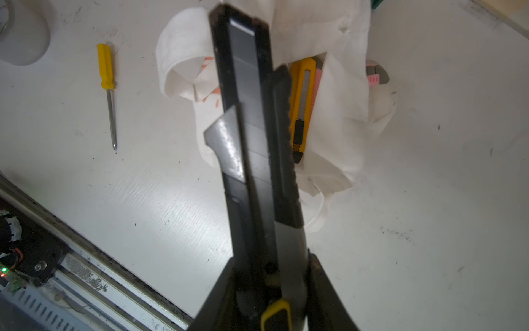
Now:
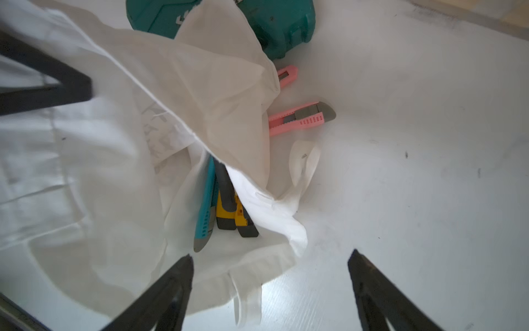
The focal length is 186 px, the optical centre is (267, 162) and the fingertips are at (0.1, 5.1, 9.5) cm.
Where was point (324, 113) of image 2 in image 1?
[380, 76]
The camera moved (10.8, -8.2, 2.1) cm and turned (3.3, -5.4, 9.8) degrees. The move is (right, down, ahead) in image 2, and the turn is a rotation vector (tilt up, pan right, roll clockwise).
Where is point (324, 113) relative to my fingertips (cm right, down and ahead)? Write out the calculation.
Same point in image 1: (380, 76)
Lens distortion: small
With the camera's turn undone = (380, 76) rotated by (-3.3, 5.4, -9.8) degrees = (385, 64)
Disparity in x = 385 - 324 = 61 px
Pixels from centre = 385 - 267 = 118 px
Depth = (focal length * move right - pixels from centre * move ahead) / disparity = (186 * 10.8 - 118 * 2.1) / 61 = (2008.8 - 247.8) / 61 = 1761 / 61 = 28.9 cm
Right of the camera: about 8.8 cm
Down from the camera: about -7.1 cm
Offset = (right, down, depth) - fingertips = (8.8, -7.1, 28.9) - (0.1, 5.1, 9.5) = (8.7, -12.2, 19.4) cm
Between the fingers? no
